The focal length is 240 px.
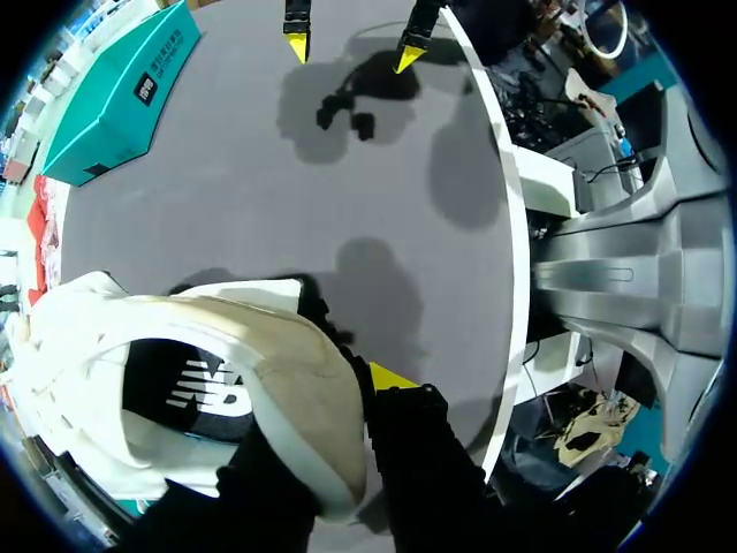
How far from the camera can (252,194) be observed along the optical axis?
0.959 feet

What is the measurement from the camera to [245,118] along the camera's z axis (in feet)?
0.95

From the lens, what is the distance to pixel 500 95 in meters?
1.09

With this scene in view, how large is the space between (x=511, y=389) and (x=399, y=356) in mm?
248

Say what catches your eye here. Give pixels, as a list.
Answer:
- white shoe (288, 386)

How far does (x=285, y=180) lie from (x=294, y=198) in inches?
1.19

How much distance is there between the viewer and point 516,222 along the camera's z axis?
0.34 m

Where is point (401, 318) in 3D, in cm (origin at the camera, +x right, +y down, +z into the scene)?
(5.6, 5.8, 31.2)

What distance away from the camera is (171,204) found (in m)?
0.28

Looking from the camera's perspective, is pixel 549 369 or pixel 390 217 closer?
pixel 390 217

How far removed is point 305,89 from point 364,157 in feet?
0.53

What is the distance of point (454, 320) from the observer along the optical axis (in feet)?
1.05

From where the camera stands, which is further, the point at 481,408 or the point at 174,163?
the point at 481,408

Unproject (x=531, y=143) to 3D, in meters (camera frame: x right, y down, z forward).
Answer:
(1.051, -0.793, 1.040)

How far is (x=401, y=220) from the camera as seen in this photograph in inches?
12.27

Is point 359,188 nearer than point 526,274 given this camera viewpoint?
Yes

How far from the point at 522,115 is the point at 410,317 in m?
1.65

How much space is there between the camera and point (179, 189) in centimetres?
27.9
